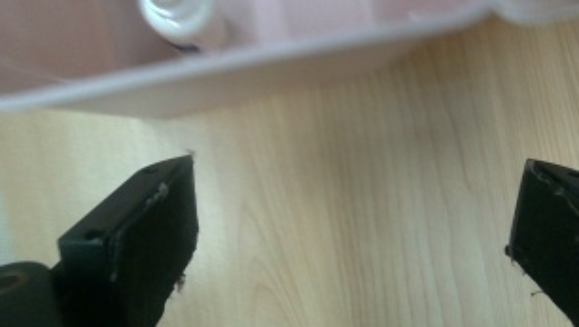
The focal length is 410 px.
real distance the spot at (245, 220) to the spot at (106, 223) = 16.5cm
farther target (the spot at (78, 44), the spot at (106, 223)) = The spot at (78, 44)
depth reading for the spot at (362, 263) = 23.5cm
